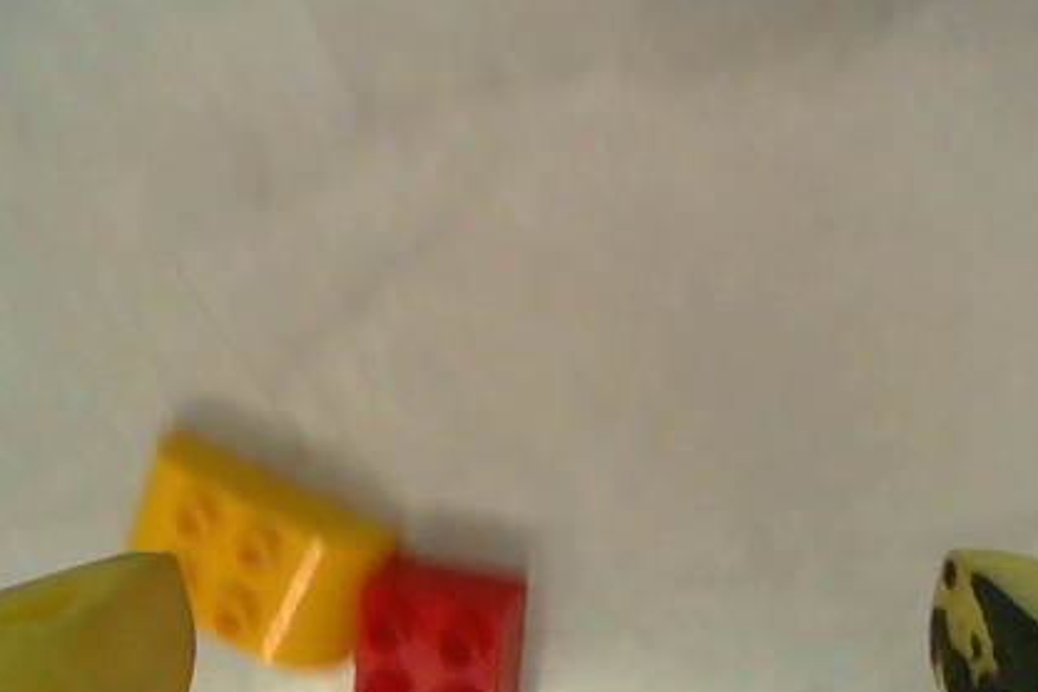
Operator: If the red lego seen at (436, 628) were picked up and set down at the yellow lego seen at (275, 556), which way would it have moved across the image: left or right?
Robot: left
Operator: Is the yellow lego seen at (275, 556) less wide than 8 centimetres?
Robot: yes
